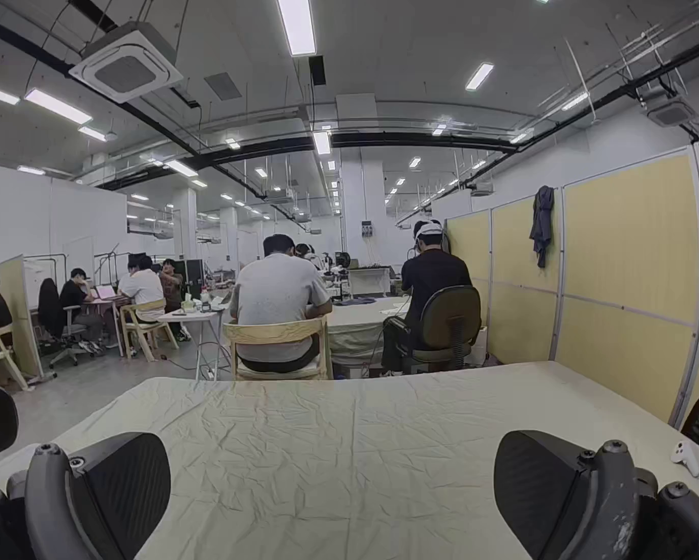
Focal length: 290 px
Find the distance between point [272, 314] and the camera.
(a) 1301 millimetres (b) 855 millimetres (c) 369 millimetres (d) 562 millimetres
(a)

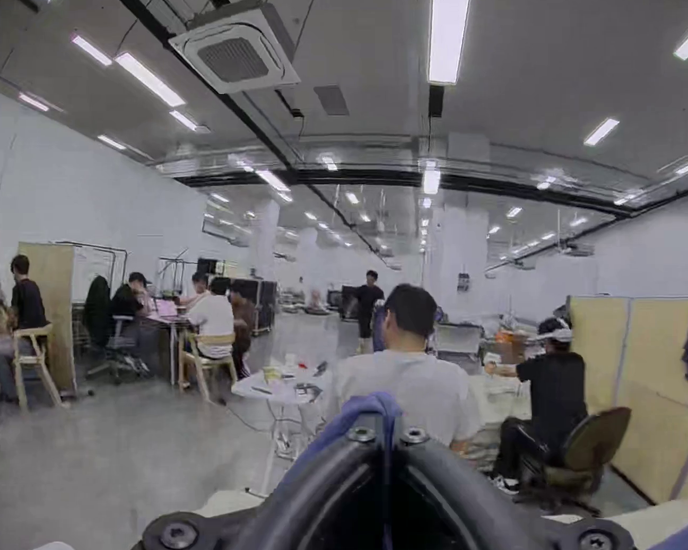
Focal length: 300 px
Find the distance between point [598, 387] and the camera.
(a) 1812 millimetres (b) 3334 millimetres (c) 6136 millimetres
(a)

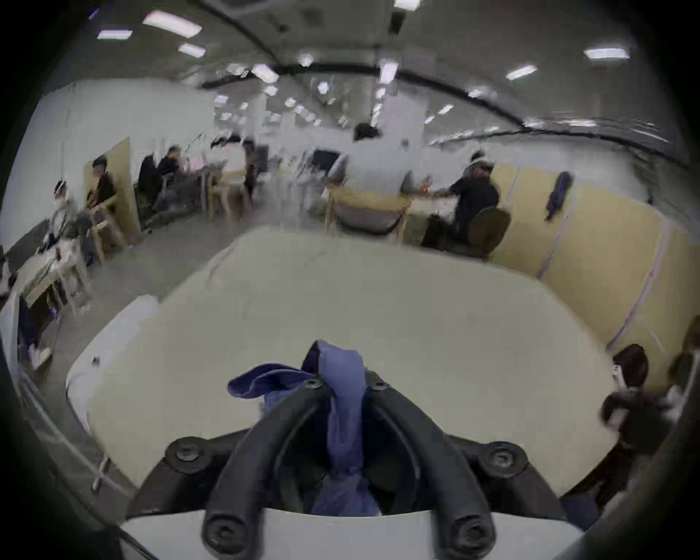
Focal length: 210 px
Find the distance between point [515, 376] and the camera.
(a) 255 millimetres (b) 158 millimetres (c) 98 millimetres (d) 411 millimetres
(d)

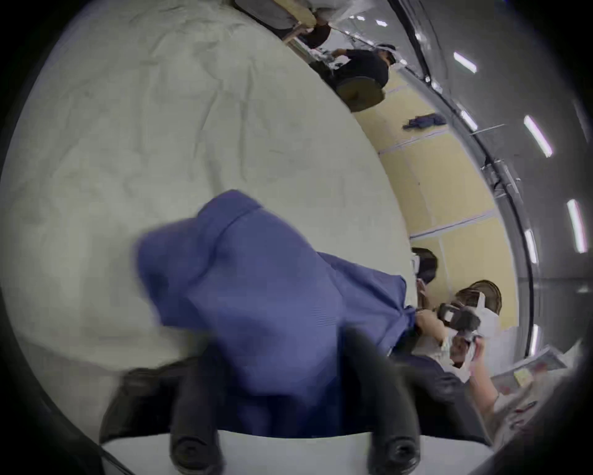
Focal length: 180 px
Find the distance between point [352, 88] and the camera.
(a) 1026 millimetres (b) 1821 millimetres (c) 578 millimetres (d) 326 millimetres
(a)

